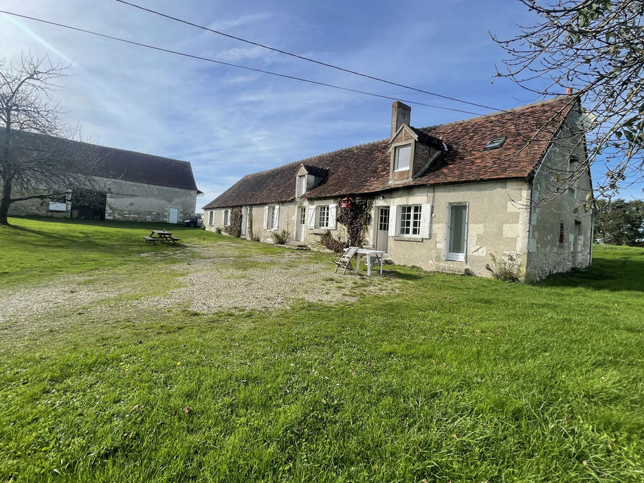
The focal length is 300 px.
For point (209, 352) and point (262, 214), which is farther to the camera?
point (262, 214)

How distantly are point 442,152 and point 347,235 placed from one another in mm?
5432

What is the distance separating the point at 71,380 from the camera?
2.71 metres

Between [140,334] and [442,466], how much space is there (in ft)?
12.3

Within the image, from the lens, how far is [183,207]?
1347 inches

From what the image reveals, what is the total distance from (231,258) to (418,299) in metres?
8.12

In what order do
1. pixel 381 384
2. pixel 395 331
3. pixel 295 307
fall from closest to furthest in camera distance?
pixel 381 384
pixel 395 331
pixel 295 307

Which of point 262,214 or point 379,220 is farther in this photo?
point 262,214

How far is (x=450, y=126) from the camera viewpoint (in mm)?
14164

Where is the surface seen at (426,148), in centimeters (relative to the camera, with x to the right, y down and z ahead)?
(426, -382, 1221)

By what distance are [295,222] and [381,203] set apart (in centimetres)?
655

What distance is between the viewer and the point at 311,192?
1692 centimetres

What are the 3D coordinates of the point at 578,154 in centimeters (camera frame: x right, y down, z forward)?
(985, -336, 1167)

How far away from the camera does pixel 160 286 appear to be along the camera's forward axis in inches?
269

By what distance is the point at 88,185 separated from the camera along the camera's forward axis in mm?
20593

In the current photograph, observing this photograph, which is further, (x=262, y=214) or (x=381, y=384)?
(x=262, y=214)

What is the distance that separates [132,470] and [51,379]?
1.64 metres

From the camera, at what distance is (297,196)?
1797 cm

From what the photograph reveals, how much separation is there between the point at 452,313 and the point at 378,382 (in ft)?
10.4

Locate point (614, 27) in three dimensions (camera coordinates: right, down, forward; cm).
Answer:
(287, -211, 295)

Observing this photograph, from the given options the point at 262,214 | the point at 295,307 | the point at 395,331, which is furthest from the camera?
the point at 262,214

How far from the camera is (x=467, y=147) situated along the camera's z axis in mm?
11972

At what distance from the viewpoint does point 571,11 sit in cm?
296
